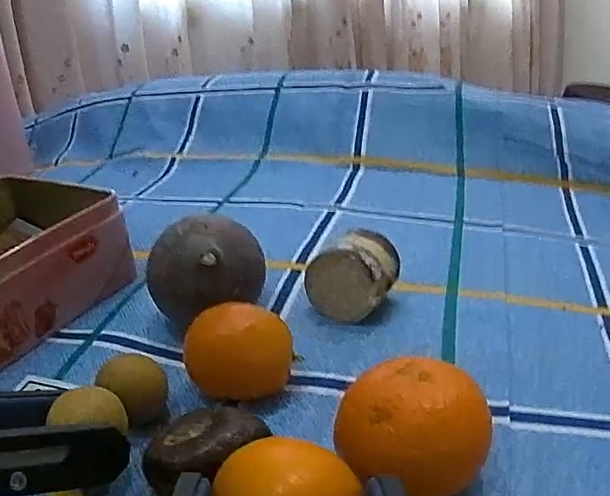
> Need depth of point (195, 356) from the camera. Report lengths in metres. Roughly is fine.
That's 0.19 metres.
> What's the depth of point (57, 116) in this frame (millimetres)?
It's 548 millimetres away.
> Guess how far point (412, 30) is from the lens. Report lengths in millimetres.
Roughly 1649 millimetres from the viewpoint.
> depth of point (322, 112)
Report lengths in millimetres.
435 millimetres.
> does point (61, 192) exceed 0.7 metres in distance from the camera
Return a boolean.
False
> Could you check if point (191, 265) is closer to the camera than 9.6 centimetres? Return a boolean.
False
